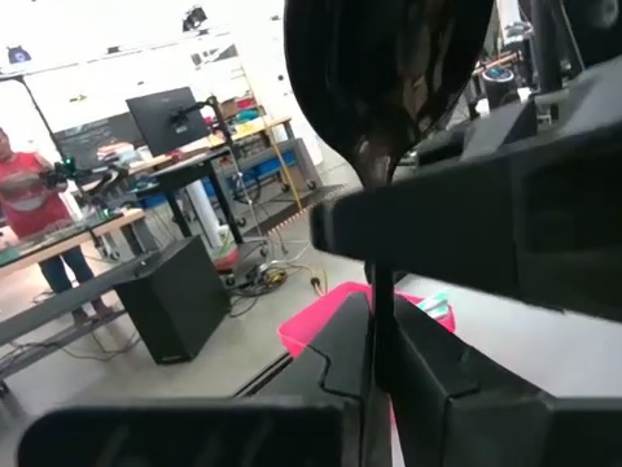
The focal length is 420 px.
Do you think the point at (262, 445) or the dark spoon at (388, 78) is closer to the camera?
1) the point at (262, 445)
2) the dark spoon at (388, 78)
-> 1)
